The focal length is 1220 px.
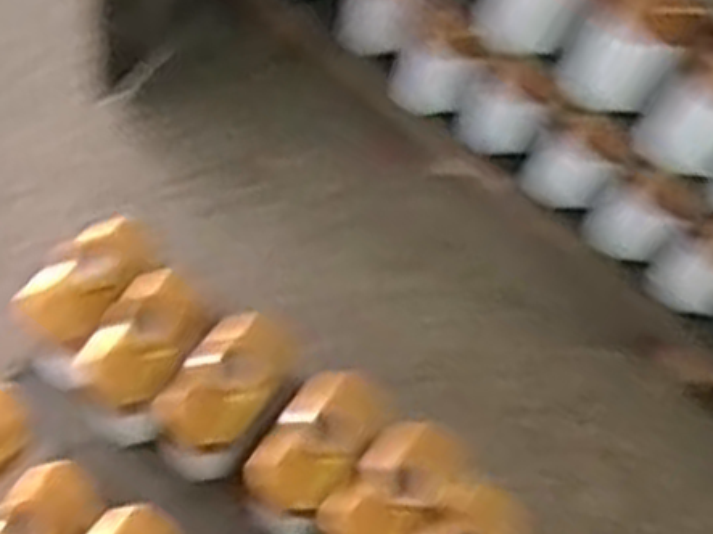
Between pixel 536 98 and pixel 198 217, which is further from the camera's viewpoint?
pixel 198 217

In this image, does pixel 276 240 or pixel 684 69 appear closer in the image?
pixel 684 69

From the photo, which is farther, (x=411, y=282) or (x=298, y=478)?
(x=411, y=282)

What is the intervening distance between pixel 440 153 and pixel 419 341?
0.587 ft

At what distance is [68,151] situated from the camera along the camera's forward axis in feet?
4.02

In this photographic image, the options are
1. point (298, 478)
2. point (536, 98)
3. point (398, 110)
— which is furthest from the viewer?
point (398, 110)

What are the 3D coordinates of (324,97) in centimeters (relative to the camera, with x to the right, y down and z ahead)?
(-3.3, -16.7, 122.4)

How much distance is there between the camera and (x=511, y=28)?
3.181ft

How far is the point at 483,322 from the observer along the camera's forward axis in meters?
1.16

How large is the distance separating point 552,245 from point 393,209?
0.16 metres

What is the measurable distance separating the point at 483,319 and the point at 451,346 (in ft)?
0.13

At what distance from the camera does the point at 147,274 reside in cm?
92.9

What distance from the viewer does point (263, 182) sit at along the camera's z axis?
1230mm

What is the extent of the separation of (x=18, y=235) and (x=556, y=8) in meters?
0.56

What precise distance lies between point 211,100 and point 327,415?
477 millimetres

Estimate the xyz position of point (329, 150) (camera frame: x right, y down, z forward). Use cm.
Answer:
(-2.8, -11.5, 122.1)

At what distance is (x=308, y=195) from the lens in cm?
122.2

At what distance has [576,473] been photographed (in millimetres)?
1139

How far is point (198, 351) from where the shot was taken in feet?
3.00

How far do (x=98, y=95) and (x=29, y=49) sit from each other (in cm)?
9.3

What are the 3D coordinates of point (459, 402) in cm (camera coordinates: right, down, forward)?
(9.5, 12.7, 114.9)

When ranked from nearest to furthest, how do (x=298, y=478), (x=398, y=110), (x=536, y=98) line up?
(x=298, y=478), (x=536, y=98), (x=398, y=110)

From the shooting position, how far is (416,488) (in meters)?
0.86
